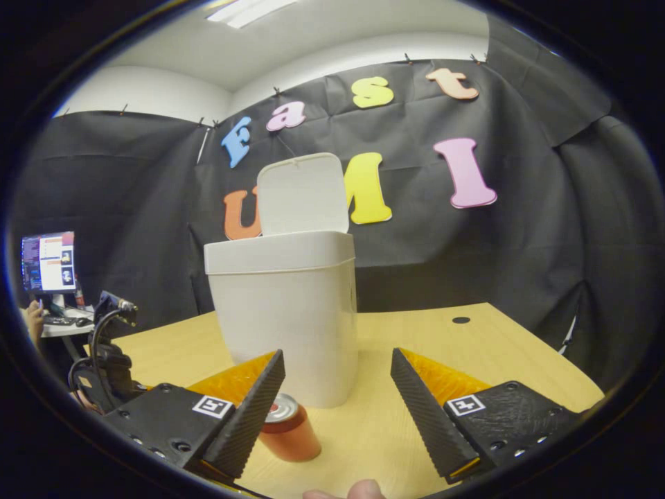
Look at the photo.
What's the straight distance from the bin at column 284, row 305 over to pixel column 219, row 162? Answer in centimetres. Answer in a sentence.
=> Taking depth into account, the bin at column 284, row 305 and pixel column 219, row 162 are 125.7 centimetres apart.
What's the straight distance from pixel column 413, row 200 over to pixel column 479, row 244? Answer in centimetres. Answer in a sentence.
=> Taking depth into account, pixel column 413, row 200 and pixel column 479, row 244 are 28.3 centimetres apart.
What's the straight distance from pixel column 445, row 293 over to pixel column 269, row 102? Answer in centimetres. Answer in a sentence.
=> Taking depth into account, pixel column 445, row 293 and pixel column 269, row 102 are 143.5 centimetres apart.
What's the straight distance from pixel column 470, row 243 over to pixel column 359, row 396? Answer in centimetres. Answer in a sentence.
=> Taking depth into account, pixel column 470, row 243 and pixel column 359, row 396 are 60.7 centimetres apart.
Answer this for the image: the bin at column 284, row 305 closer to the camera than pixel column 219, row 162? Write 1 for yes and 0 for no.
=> 1
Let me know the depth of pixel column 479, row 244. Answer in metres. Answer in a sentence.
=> The estimated depth of pixel column 479, row 244 from the camera is 0.606 metres.
